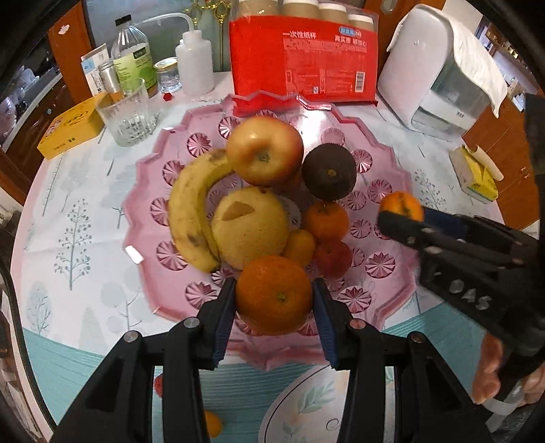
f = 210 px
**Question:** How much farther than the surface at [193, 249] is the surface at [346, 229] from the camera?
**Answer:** Just about 4.7cm.

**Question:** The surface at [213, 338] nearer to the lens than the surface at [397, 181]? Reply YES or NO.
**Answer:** YES

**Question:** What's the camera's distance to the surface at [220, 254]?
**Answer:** It's roughly 15.9cm from the lens.

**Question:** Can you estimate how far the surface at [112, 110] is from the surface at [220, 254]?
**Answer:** 25.2cm

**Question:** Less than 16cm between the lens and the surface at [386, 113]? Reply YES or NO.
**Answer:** NO

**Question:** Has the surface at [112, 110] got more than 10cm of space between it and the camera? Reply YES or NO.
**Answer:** YES

